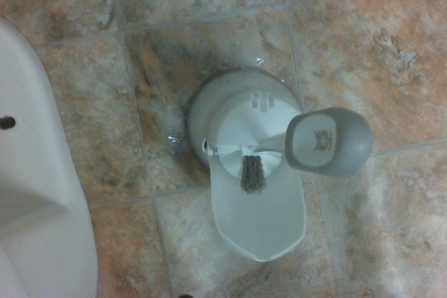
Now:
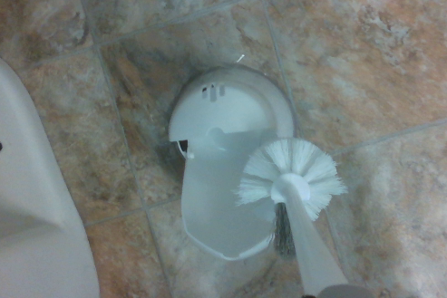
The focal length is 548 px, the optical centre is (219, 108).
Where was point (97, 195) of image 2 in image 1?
[105, 179]
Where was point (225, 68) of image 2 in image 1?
[245, 70]
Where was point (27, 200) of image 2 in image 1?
[35, 179]
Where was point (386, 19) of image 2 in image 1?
[397, 43]
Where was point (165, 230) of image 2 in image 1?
[169, 220]
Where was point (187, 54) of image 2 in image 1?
[210, 53]
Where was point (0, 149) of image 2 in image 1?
[13, 125]
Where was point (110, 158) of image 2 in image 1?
[122, 144]
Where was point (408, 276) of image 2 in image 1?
[391, 279]
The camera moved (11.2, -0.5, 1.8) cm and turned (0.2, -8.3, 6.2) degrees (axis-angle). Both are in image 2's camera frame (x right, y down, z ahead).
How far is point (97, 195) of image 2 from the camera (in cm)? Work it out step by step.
In image 1: (105, 179)
Lens distortion: small
Without the rotation = (105, 179) rotated by (-0.2, 8.3, -6.2) degrees = (194, 187)
Parallax in x = 194 - 97 = 97 px
Pixels from centre = 194 - 219 = -25 px
Depth = (focal length · move right - pixels from centre · move ahead) / parallax = (548 · 11.2 - (-25) · 1.8) / 97 = (6137.6 - (-45)) / 97 = 6182.6 / 97 = 63.7 cm
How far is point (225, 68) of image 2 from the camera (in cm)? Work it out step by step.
In image 1: (245, 70)
Lens distortion: small
Without the rotation = (245, 70) rotated by (-0.2, 8.3, -6.2) degrees = (321, 64)
Parallax in x = 321 - 225 = 96 px
Pixels from centre = 321 - 219 = 102 px
Depth = (focal length · move right - pixels from centre · move ahead) / parallax = (548 · 11.2 - 102 · 1.8) / 96 = (6137.6 - 183.6) / 96 = 5954 / 96 = 62.0 cm
